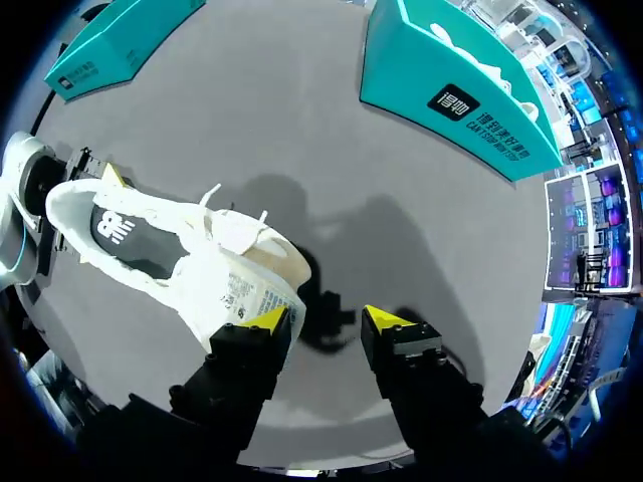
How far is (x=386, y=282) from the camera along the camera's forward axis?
0.781 ft

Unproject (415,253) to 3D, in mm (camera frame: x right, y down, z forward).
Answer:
(111, 27, 248)

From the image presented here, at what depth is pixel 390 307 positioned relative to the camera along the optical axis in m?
0.237

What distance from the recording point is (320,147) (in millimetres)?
234

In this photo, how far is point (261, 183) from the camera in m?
0.218

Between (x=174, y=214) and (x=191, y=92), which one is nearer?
(x=174, y=214)

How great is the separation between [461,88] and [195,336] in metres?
0.422

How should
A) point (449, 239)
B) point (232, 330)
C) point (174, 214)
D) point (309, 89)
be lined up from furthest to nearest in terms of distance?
point (449, 239)
point (309, 89)
point (174, 214)
point (232, 330)

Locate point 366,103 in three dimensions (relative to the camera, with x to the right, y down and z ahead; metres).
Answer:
(0.055, -0.176, 0.252)

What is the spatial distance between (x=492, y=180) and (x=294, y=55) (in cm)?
39.8

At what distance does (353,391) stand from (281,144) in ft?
1.049

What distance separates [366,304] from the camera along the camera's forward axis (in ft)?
0.759

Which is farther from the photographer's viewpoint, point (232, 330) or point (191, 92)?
point (191, 92)

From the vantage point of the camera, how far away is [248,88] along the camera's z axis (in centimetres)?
22.3

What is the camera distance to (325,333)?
21.9 centimetres

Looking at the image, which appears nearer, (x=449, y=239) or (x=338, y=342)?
(x=338, y=342)

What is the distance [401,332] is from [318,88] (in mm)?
289

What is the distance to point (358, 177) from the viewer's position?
0.789 ft

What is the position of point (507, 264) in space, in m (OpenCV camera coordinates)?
(0.346, 0.063, 0.293)

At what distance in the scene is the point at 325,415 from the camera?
208 mm

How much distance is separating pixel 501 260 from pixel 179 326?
0.504 metres

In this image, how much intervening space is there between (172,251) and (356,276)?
0.210 meters

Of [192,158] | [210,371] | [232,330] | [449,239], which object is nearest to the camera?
[210,371]
